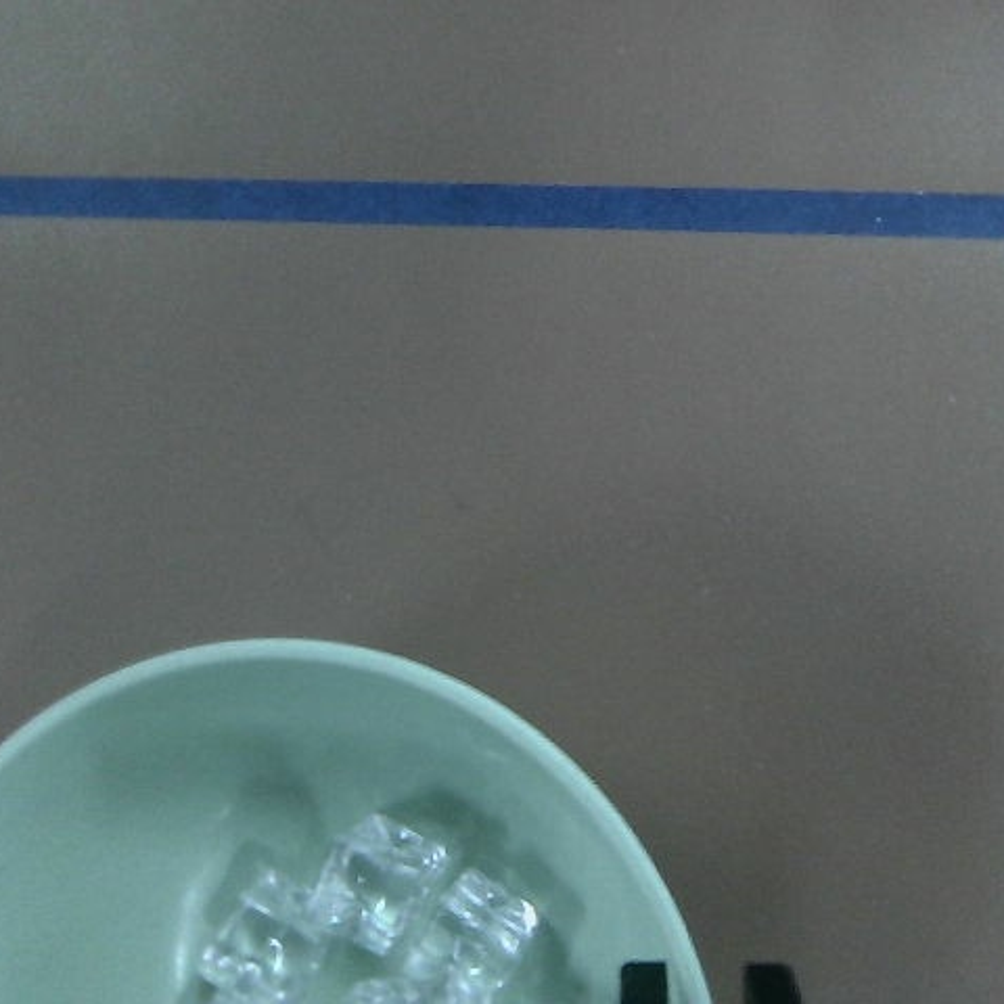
Query: What's the ice near (381, 877)'s width in centimeters?
Result: 2.1cm
Query: depth from camera for the ice near (381, 877)
a: 18.7cm b: 39.6cm
Result: a
